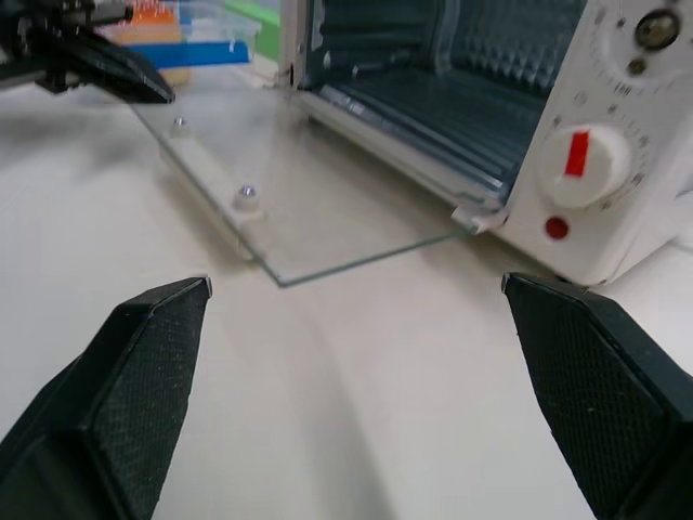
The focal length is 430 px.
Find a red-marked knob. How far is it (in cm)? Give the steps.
Position in the image: (580, 164)
Endpoints: (583, 125), (583, 207)
Size in pixels = 207 − 125 = 82 px
True size ≈ 4.0 cm
Depth = focal length × true size / size in pixels = 430 × 4.0 / 82 = 21.0 cm
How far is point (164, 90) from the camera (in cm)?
27.9
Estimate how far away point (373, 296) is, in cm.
23.2
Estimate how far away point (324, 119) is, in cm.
35.4
